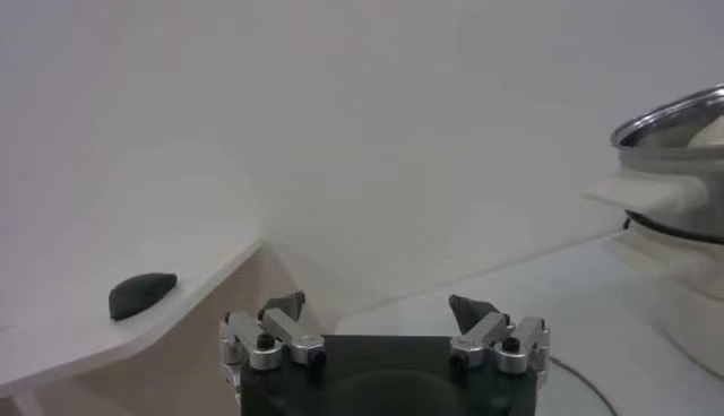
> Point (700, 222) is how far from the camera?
Around 276 mm.
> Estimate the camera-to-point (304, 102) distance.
Roughly 616 mm from the viewpoint.
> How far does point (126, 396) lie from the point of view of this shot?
Maybe 816 mm.
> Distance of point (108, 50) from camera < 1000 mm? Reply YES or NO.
YES
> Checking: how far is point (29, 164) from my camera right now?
Approximately 679 mm.
